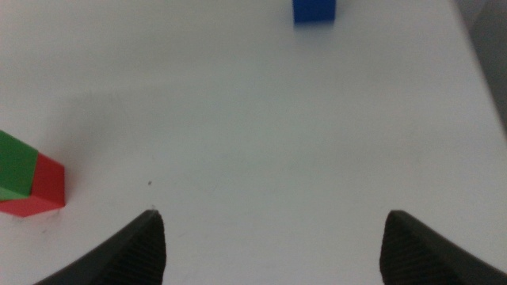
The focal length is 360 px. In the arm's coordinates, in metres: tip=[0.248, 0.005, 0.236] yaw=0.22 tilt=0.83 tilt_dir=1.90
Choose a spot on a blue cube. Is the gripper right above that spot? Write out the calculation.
Blue cube: at (315, 12)
Going straight down, the gripper lands: below the image
Error right in the image ≈ 0.045 m
Error up in the image ≈ 0.316 m
Image right, in the arm's axes = (cos(yaw), sin(yaw)) = (cos(0.22), sin(0.22)) = (0.976, 0.218)
Image up, in the arm's axes = (-sin(yaw), cos(yaw)) = (-0.218, 0.976)
Move = error right × image right + error up × image up = 0.045 × (0.976, 0.218) + 0.316 × (-0.218, 0.976) = (-0.025, 0.318) m
New position = tip + move = (0.248, 0.005) + (-0.025, 0.318) = (0.223, 0.323) m
Length of the move = √((-0.025)² + 0.318²) = 0.319 m
Lined up (within 0.02 m)? 0.319 ≥ 0.02, so no
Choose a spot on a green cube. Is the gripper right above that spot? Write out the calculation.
Green cube: at (18, 153)
Going straight down, the gripper lands: below the image
Error right in the image ≈ -0.250 m
Error up in the image ≈ 0.121 m
Image right, in the arm's axes = (cos(yaw), sin(yaw)) = (cos(0.22), sin(0.22)) = (0.976, 0.218)
Image up, in the arm's axes = (-sin(yaw), cos(yaw)) = (-0.218, 0.976)
Move = error right × image right + error up × image up = -0.250 × (0.976, 0.218) + 0.121 × (-0.218, 0.976) = (-0.270, 0.064) m
New position = tip + move = (0.248, 0.005) + (-0.270, 0.064) = (-0.022, 0.069) m
Length of the move = √((-0.270)² + 0.064²) = 0.277 m
Lined up (within 0.02 m)? 0.277 ≥ 0.02, so no
